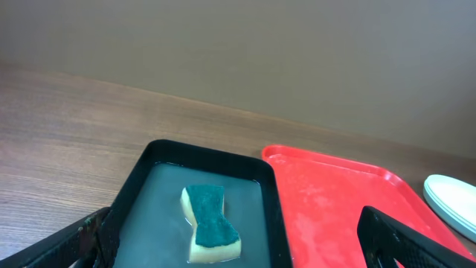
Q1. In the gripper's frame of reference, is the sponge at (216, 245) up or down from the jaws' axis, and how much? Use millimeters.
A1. 134 down

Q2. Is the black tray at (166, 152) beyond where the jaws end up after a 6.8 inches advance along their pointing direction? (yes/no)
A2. yes

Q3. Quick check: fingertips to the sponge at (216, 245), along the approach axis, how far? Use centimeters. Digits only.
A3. 9.8

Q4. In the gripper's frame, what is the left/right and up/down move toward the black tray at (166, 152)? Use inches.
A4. 4.3 to the left and 4.4 down

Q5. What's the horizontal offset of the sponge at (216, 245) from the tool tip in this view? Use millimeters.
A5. 22 to the left

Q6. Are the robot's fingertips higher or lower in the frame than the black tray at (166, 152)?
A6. lower

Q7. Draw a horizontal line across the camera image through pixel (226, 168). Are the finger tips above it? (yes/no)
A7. no

